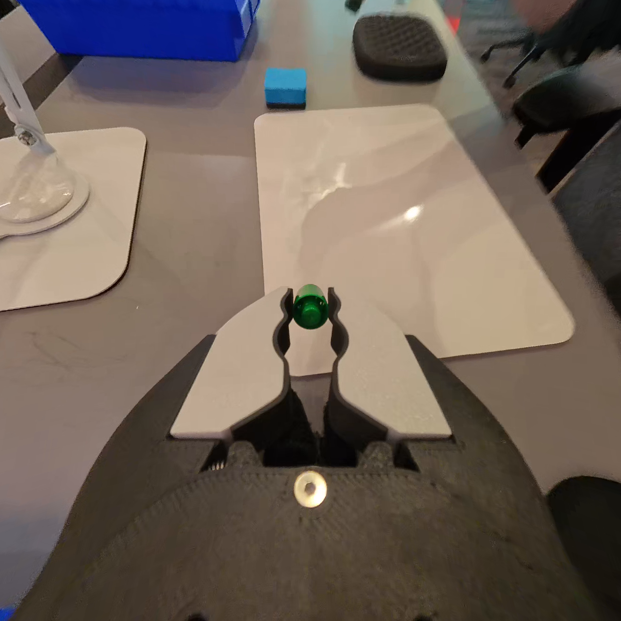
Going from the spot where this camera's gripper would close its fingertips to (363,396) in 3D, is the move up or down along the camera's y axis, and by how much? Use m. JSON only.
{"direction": "down", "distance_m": 0.034}

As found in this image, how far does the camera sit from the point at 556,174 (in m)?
0.421

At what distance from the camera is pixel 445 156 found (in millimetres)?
285

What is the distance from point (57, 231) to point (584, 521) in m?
0.412

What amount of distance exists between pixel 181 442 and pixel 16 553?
0.169 m

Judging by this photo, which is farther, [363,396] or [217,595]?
[363,396]

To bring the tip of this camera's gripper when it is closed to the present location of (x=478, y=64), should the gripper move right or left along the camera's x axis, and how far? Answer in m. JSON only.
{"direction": "right", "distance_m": 1.319}

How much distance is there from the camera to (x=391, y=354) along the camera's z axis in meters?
0.085

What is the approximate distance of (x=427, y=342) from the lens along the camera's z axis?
189 millimetres

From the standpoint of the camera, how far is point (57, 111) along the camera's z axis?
31.8cm

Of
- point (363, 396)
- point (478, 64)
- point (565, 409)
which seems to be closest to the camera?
point (363, 396)

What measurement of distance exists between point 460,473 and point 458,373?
14.4 cm

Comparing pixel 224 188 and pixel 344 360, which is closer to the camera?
pixel 344 360

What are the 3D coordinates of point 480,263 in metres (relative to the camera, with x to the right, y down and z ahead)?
(0.144, -0.040, 0.221)

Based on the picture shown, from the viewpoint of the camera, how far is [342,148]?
29.0 cm

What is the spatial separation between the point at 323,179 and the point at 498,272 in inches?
7.19

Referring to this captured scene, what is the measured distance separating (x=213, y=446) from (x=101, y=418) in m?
0.155

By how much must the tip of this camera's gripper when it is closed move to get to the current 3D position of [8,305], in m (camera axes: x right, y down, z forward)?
(-0.226, 0.007, 0.052)

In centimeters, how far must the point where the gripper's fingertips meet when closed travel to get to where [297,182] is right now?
17.1

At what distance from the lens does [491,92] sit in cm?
183.9

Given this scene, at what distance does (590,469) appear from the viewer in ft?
0.509

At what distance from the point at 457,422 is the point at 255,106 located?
403 millimetres

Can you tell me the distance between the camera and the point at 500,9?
2552 millimetres

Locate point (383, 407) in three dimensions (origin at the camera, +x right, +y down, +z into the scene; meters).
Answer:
(0.019, 0.026, 0.068)

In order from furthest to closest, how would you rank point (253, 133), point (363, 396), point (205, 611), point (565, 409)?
point (253, 133) → point (565, 409) → point (363, 396) → point (205, 611)

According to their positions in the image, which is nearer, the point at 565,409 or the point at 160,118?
the point at 565,409

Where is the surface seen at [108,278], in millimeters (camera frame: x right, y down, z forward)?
(-161, -25, 207)
